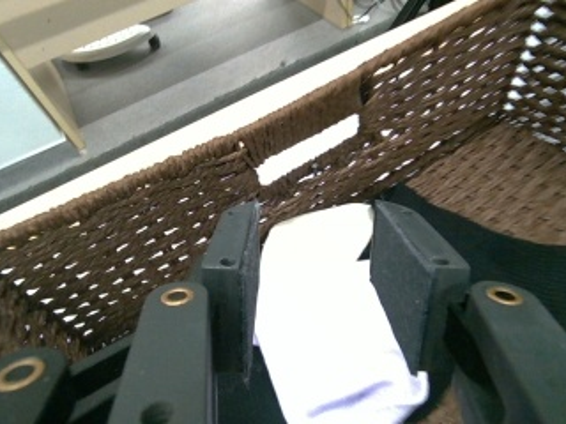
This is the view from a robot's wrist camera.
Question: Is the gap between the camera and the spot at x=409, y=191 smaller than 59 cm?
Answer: yes

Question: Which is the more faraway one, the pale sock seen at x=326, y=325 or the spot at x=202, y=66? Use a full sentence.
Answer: Between the spot at x=202, y=66 and the pale sock seen at x=326, y=325, the one that lies farther from the camera is the spot at x=202, y=66.

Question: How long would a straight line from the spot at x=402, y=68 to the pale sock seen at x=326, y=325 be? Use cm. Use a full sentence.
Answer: Taking depth into account, the spot at x=402, y=68 and the pale sock seen at x=326, y=325 are 16.3 cm apart.

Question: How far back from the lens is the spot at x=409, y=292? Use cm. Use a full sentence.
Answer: Measured from the camera, the spot at x=409, y=292 is 8.3 cm away.

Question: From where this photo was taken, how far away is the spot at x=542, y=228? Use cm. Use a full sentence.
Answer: From the viewpoint of this photo, the spot at x=542, y=228 is 26.6 cm away.

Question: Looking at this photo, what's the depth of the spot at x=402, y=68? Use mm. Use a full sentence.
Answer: The estimated depth of the spot at x=402, y=68 from the camera is 239 mm.

